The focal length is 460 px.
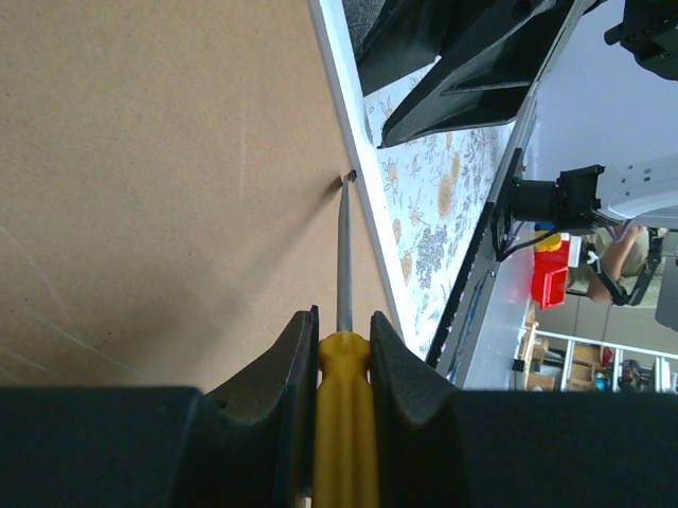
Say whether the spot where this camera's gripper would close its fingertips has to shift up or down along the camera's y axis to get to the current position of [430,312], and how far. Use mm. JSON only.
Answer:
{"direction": "down", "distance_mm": 34}

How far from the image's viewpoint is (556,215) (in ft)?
2.091

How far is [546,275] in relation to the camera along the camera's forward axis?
3.658 ft

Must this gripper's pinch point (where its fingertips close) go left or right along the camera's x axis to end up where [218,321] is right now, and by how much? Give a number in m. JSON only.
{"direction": "left", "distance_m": 0.040}

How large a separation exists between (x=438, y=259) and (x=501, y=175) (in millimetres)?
294

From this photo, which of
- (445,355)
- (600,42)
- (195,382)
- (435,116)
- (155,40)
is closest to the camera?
(155,40)

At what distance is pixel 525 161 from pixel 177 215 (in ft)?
2.629

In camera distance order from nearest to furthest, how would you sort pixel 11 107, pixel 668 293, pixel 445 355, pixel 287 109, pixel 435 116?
pixel 11 107 → pixel 287 109 → pixel 435 116 → pixel 445 355 → pixel 668 293

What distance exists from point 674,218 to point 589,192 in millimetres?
432

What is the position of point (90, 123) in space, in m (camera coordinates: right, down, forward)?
(-0.056, -0.030, 0.105)

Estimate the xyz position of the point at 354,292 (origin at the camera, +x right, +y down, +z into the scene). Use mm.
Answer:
(8, 20, 236)

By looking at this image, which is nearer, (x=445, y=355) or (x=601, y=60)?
(x=445, y=355)

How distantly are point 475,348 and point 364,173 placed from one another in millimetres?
454

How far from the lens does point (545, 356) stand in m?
4.293

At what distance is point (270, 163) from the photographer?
162 millimetres

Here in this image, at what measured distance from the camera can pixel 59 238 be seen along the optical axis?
10.1 centimetres

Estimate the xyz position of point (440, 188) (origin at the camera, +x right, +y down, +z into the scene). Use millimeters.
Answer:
(91, -58, 406)

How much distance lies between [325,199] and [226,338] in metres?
0.076

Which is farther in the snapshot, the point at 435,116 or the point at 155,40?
the point at 435,116

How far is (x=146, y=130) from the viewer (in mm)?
117

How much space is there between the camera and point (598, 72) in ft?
2.632

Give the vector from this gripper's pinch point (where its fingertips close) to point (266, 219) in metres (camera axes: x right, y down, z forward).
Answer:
(-0.028, -0.033, 0.015)

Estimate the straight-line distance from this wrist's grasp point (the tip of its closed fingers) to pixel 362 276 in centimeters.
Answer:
9.3

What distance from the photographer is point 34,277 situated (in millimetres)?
97

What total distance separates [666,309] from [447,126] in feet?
4.404

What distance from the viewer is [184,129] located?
12.8 cm

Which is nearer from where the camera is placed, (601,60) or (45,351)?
(45,351)
